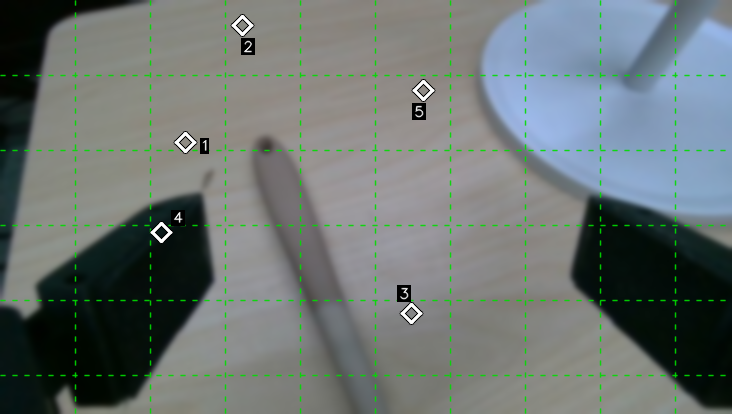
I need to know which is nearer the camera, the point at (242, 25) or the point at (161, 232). The point at (161, 232), by the look of it.
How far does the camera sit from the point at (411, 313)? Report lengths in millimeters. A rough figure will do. About 183 mm.
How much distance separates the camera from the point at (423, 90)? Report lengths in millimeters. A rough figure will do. I'd say 265 mm.
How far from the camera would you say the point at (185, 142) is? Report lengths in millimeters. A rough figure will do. Approximately 242 mm.
